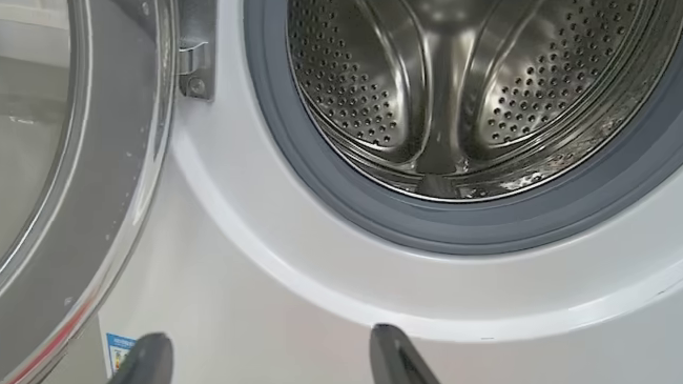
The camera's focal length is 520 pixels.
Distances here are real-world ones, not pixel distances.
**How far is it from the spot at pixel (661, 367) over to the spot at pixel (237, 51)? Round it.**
I get 41cm.

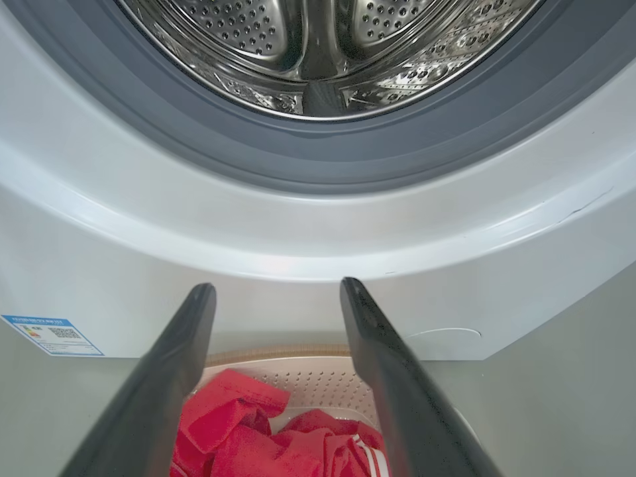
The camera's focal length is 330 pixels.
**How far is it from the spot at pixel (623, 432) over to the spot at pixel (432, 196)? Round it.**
I get 46cm.

